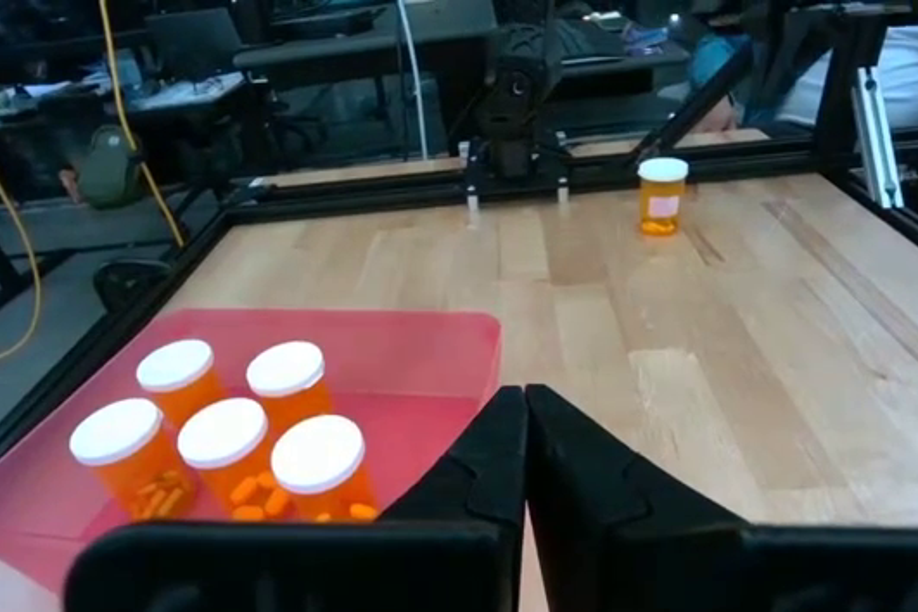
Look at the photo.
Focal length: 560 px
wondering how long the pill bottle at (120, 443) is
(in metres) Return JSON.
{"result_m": 0.079}

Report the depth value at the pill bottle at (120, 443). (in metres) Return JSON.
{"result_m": 0.303}

